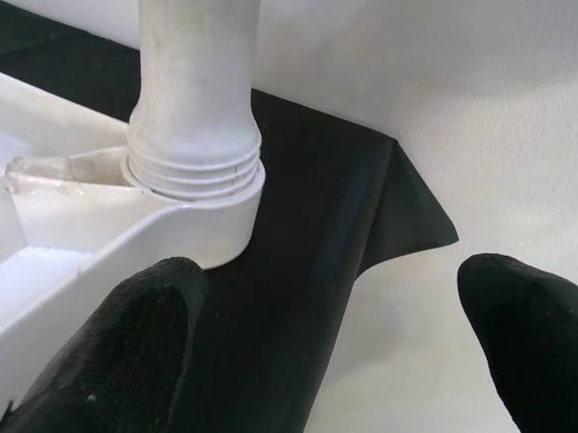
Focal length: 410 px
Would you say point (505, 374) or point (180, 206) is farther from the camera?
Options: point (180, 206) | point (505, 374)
point (180, 206)
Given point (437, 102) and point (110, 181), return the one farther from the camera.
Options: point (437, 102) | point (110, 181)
point (437, 102)
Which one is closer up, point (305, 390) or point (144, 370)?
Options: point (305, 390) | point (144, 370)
point (144, 370)
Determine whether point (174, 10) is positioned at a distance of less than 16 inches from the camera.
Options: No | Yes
Yes
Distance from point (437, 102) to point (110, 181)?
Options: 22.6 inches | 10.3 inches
10.3 inches
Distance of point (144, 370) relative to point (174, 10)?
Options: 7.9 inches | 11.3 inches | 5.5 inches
5.5 inches
